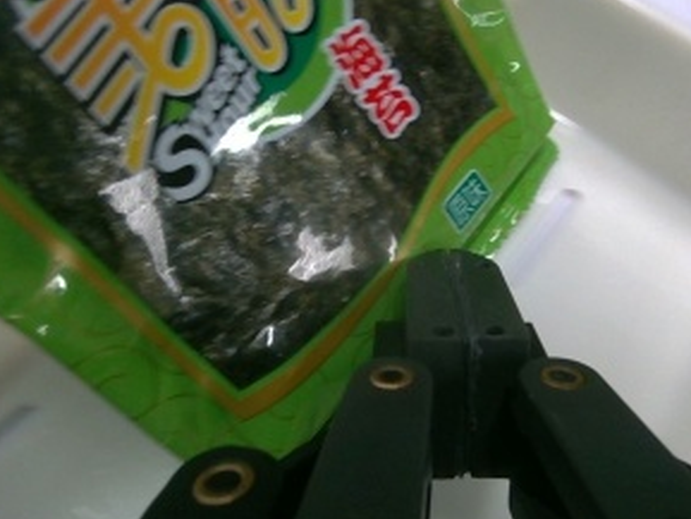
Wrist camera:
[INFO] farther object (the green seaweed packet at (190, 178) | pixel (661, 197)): pixel (661, 197)
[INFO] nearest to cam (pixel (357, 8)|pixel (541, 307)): pixel (357, 8)
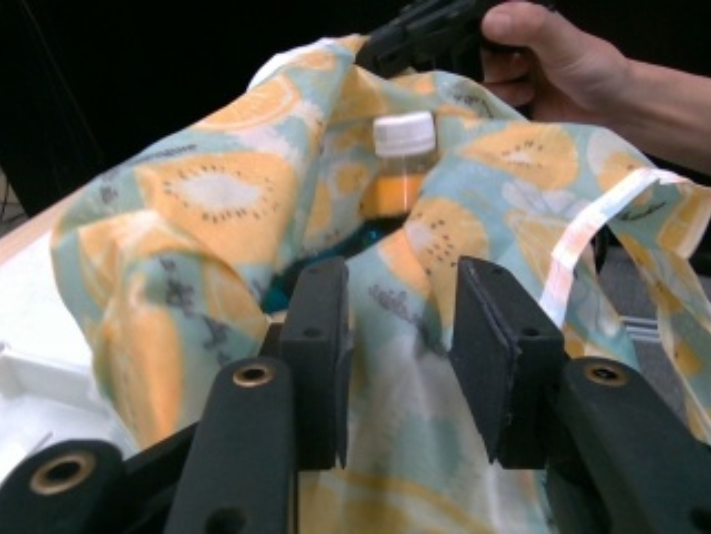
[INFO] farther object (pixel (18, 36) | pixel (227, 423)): pixel (18, 36)
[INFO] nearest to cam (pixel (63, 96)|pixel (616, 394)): pixel (616, 394)
